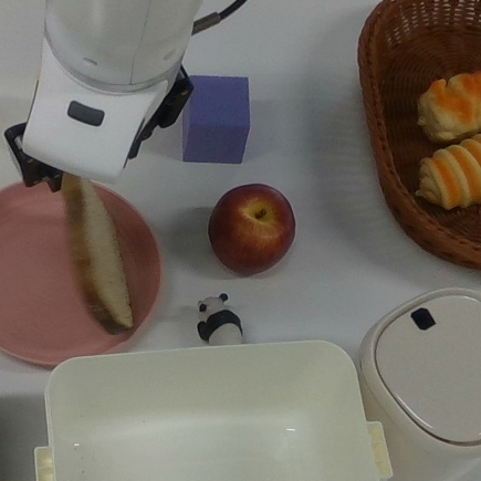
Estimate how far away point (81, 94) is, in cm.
58.2
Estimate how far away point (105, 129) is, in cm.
58.5
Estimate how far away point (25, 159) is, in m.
0.697
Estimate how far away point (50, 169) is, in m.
0.745
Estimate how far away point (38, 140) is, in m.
0.587
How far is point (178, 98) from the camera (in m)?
0.722
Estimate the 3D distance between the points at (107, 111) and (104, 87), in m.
0.014
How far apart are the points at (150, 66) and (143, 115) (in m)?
0.034
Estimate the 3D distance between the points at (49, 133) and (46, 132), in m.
0.001
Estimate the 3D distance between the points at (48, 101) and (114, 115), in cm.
4.0
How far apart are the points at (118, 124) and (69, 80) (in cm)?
3.9
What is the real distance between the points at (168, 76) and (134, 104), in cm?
3.2
